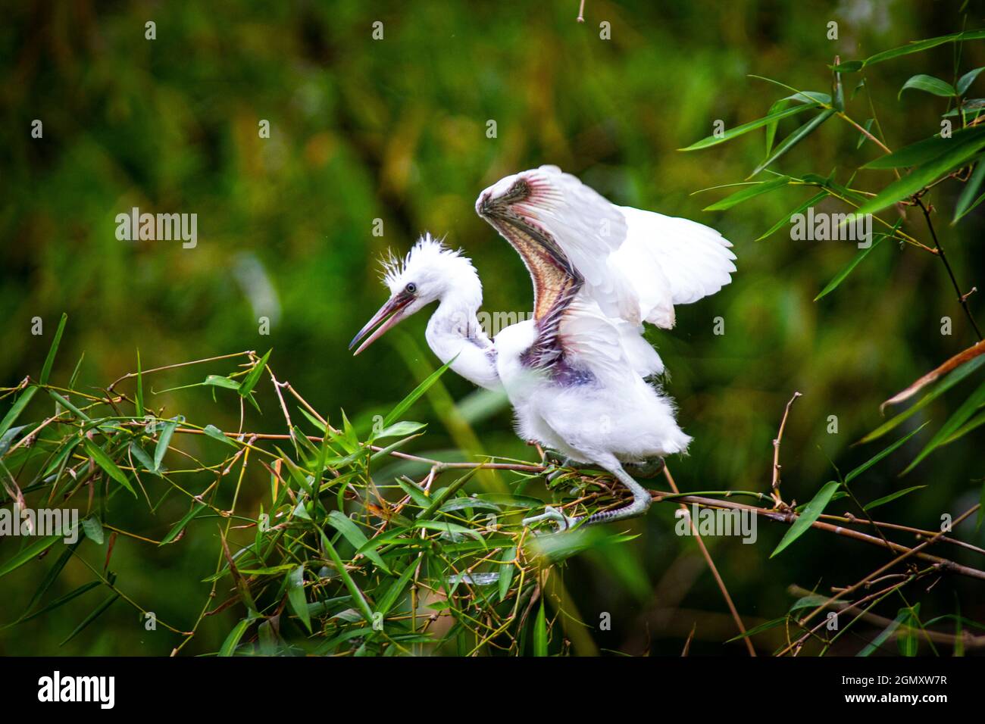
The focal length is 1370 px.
Operator: What's the minimum gripper opening that fits around the thin brown twig @ (713, 569)? (Unit: centimeters)
Robot: 0.5
Operator: What is the longest measurement of the narrow green leaf @ (747, 127)? (Unit: centimeters)
Robot: 9.8
Operator: Measure how far the narrow green leaf @ (747, 127) and the thin brown twig @ (713, 569) are from each other. (Unit: centimeters)
Robot: 32.2
